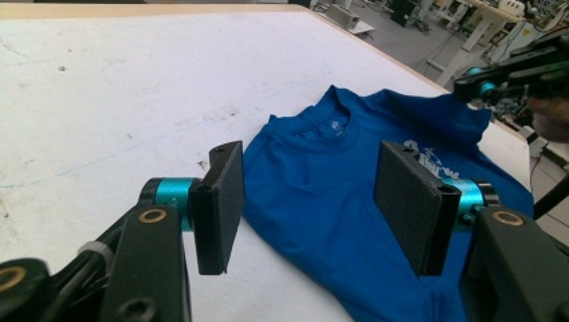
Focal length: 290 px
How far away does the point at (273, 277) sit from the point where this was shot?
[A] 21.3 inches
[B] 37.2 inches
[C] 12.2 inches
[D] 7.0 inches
[D] 7.0 inches

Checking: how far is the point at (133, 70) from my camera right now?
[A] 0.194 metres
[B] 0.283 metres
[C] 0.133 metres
[B] 0.283 metres

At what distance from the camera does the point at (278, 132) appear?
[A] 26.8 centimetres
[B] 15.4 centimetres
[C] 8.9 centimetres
[A] 26.8 centimetres

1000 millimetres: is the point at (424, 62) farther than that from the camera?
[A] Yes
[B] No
[A] Yes

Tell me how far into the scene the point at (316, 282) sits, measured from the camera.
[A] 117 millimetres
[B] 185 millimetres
[B] 185 millimetres

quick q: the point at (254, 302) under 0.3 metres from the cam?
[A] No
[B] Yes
[B] Yes

